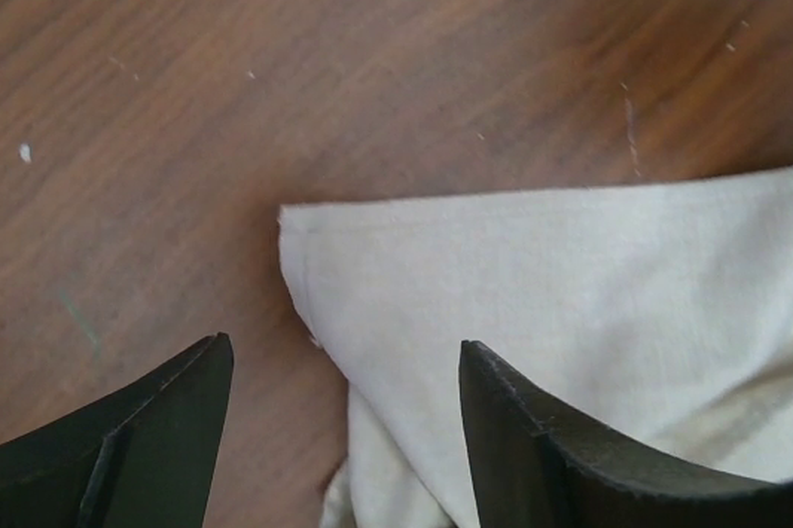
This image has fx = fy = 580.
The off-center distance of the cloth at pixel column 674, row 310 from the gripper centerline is 14.1cm to the right.
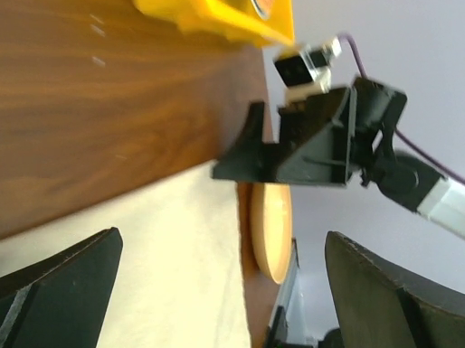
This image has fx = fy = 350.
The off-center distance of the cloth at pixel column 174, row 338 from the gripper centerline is 4.6cm to the left.
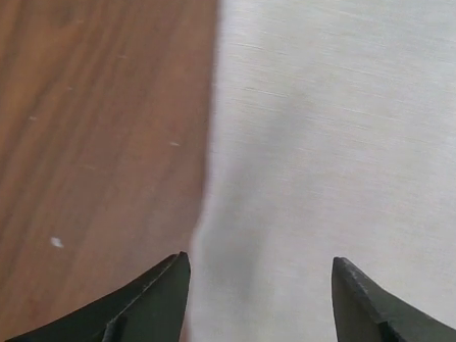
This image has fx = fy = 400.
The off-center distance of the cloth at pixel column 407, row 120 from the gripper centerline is 7.7cm to the right.
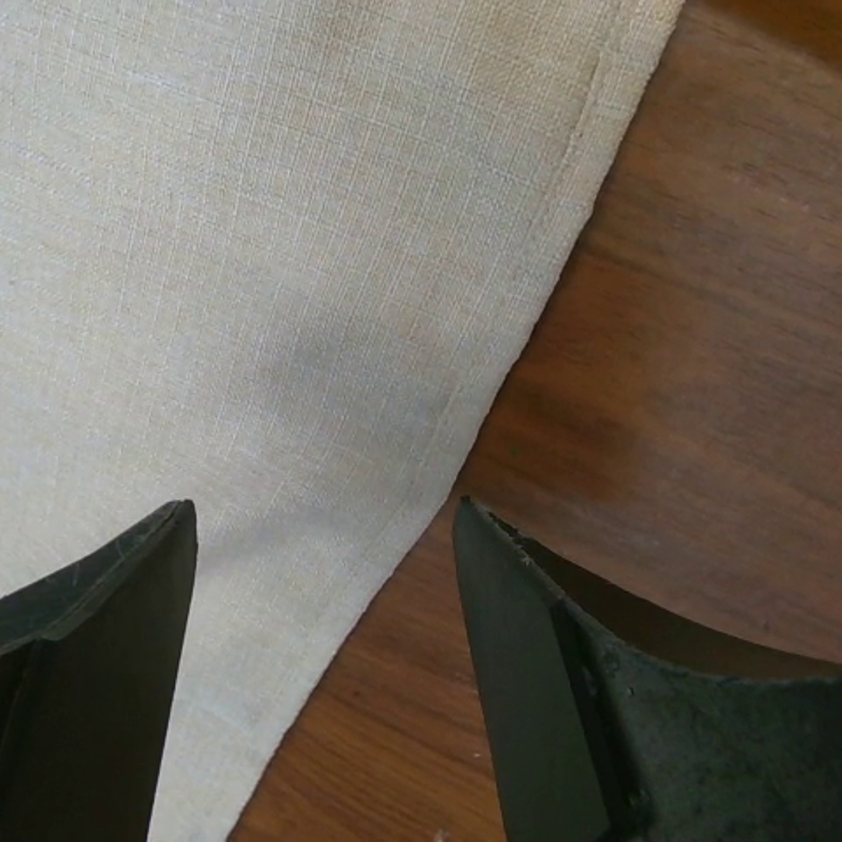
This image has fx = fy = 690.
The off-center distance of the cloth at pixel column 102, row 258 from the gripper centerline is 5.9cm to the left.
